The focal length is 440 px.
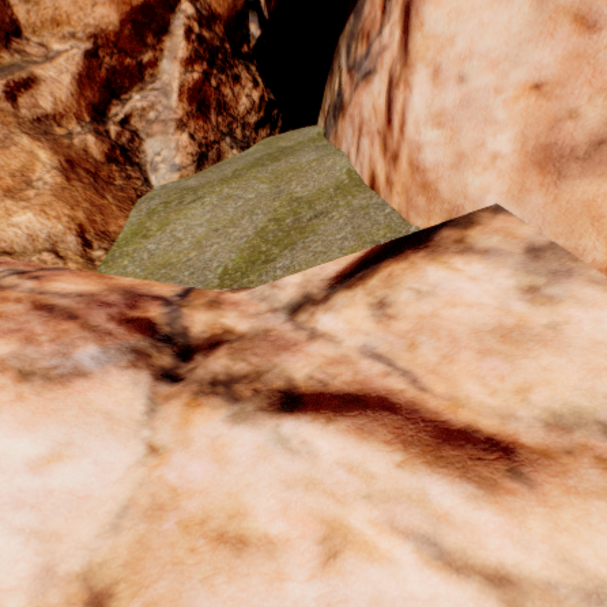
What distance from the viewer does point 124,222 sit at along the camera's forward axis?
8760mm

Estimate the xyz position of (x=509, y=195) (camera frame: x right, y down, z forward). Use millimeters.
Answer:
(2011, -1060, 4083)

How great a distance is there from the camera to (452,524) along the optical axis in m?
2.32

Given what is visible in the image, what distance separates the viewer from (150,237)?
806cm

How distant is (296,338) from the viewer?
12.6 ft

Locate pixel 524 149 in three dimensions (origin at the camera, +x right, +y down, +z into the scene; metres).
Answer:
(2.07, -1.45, 3.88)

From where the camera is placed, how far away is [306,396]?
10.7ft

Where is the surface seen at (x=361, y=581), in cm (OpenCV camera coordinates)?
(29, 133, 218)

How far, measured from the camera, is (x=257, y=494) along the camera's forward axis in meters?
2.66

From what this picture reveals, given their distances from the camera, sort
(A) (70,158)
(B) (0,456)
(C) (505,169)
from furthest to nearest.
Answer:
(A) (70,158) → (C) (505,169) → (B) (0,456)

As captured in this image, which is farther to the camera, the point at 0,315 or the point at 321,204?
the point at 321,204

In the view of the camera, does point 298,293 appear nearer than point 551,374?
No

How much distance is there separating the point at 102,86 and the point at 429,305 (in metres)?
8.82

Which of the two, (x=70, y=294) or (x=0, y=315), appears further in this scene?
(x=70, y=294)

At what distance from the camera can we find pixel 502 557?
216 cm

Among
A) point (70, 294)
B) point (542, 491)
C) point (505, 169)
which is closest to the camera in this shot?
point (542, 491)

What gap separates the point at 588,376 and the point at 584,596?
135 cm

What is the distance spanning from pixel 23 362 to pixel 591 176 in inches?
182

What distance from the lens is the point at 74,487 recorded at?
2.86m

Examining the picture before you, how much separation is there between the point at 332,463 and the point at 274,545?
0.56 metres

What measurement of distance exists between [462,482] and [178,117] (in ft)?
32.3

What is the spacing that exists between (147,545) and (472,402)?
2.15 metres

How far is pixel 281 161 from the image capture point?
9677 mm
